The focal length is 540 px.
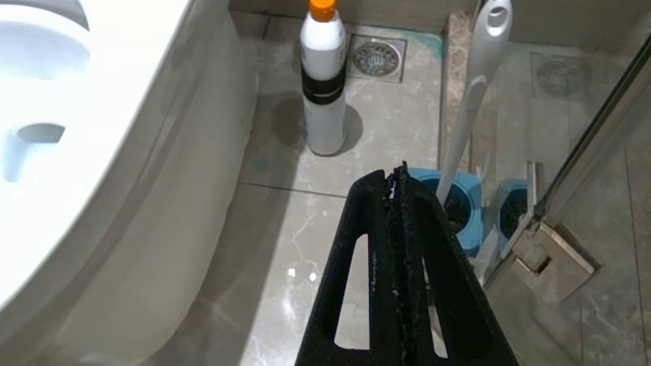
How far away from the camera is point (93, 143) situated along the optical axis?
37.6 cm

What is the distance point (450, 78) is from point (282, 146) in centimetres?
28.1

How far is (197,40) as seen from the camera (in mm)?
457

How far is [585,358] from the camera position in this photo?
480 mm

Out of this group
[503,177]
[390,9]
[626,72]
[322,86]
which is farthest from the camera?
[390,9]

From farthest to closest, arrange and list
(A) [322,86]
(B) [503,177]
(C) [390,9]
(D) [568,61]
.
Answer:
(C) [390,9], (A) [322,86], (B) [503,177], (D) [568,61]

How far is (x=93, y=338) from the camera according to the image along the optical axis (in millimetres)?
578

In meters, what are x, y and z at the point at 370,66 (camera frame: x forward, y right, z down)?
(0.914, 0.072, -0.193)

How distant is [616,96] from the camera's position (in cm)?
31.3

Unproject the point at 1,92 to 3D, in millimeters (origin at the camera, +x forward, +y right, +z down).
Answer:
(589, -346, -97)

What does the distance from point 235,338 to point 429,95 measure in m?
0.49

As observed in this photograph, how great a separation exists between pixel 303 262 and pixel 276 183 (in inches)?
5.05

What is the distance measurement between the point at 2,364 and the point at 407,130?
638 millimetres

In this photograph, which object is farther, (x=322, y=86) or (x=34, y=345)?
(x=322, y=86)

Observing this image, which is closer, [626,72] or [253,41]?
[626,72]

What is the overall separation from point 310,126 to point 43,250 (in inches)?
19.03

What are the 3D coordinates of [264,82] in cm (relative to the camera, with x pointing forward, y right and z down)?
(89.0, -10.2, -16.3)

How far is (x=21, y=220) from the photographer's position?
343 millimetres

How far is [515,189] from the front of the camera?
0.48 meters

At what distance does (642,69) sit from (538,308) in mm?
270

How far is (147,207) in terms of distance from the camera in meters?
0.44

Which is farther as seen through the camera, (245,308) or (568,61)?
(245,308)

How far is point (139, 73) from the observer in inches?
16.07
